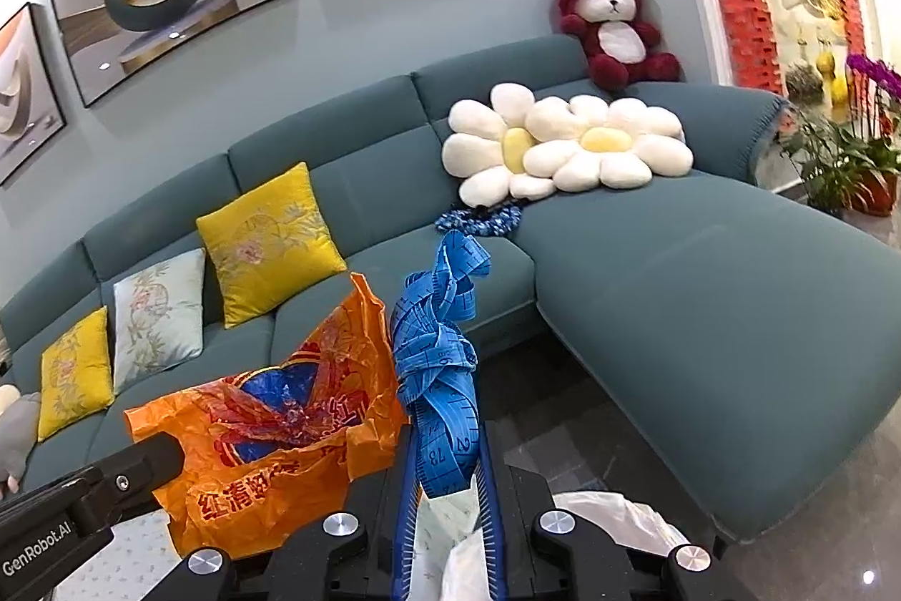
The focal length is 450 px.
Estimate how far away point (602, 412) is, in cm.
109.6
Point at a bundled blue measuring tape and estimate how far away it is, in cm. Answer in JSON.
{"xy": [436, 360], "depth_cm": 12.0}
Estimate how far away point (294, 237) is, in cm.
124.5
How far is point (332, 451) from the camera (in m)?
0.147
